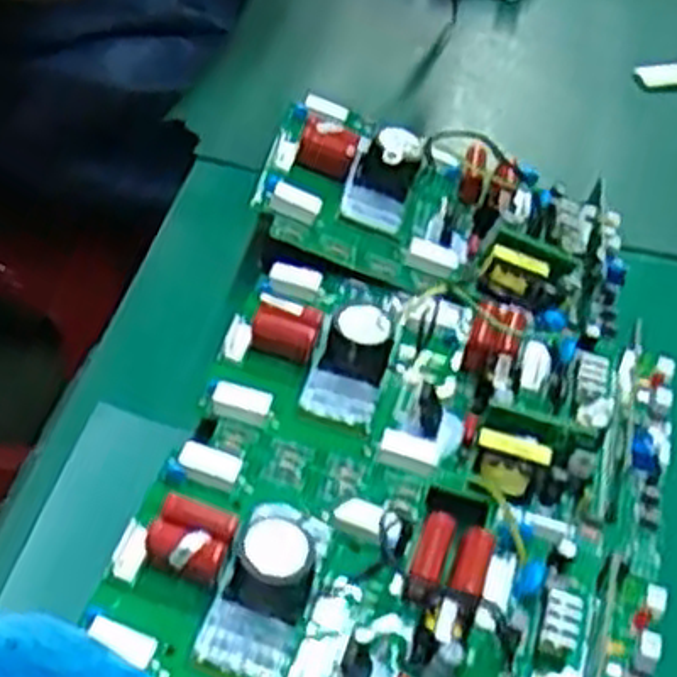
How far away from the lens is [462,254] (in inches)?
20.73

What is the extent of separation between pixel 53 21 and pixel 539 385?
0.51 metres

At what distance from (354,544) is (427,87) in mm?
384

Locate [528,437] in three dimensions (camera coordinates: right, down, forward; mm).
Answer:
(69, 36, 424)

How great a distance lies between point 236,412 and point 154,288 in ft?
0.44

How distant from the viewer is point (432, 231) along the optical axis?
21.29 inches

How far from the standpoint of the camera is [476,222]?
55.1 cm

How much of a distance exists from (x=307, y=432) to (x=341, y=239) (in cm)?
10.5

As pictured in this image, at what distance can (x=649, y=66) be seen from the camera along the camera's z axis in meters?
0.71

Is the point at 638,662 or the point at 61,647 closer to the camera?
the point at 61,647

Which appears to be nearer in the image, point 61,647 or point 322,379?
point 61,647

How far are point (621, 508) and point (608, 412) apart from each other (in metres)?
0.04

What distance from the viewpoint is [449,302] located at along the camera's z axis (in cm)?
50.3

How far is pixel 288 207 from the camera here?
20.04 inches

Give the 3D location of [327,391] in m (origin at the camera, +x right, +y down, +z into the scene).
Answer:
(-0.005, 0.021, 0.450)

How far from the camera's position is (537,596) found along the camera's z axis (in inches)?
15.53

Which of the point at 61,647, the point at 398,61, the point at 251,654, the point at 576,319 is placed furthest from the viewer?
the point at 398,61

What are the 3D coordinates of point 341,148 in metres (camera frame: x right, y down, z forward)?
(0.001, -0.090, 0.527)

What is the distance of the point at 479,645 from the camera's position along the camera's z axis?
381 mm

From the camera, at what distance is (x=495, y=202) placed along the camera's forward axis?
552mm

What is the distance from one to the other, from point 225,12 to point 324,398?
0.61 metres

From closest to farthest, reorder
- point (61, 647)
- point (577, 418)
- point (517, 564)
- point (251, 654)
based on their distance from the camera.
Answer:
point (61, 647)
point (251, 654)
point (517, 564)
point (577, 418)

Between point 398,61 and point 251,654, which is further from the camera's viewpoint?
point 398,61
